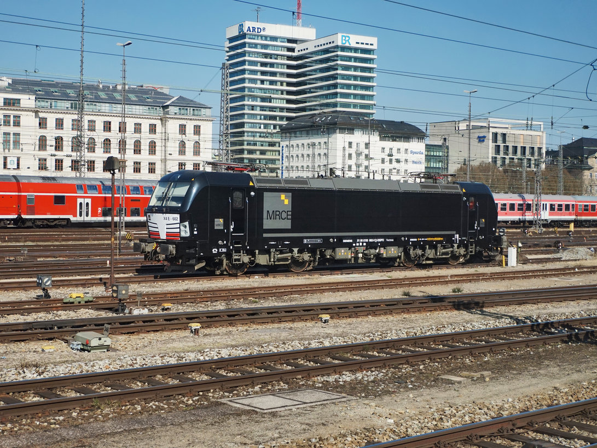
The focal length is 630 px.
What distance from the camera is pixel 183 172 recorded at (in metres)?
23.5

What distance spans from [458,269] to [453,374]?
62.8 feet

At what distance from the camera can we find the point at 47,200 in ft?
145

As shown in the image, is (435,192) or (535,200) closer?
(435,192)

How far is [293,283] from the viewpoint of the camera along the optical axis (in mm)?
24203

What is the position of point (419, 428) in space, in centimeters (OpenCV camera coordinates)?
(170, 285, 881)

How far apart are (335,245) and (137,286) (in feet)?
28.3

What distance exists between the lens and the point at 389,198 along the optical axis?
27958 millimetres

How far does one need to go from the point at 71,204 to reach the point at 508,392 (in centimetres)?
3994

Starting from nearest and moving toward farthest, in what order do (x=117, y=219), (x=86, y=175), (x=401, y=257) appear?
(x=401, y=257) → (x=117, y=219) → (x=86, y=175)

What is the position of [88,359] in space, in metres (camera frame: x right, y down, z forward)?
(-4.12, 2.65, 12.36)

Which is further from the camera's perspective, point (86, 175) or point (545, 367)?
point (86, 175)

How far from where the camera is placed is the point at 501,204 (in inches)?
2436

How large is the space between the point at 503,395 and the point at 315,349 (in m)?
3.88

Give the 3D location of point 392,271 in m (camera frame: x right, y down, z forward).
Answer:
(4.26, 2.16, 28.68)

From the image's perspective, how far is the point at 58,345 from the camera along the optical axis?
1352 centimetres

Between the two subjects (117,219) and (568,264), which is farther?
(117,219)

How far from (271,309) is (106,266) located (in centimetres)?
1206

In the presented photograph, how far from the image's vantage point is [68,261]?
93.9 ft

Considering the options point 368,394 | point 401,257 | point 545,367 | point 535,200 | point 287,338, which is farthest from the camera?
point 535,200

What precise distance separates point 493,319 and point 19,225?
123ft

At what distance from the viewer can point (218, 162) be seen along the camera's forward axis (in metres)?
24.6

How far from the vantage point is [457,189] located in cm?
3034
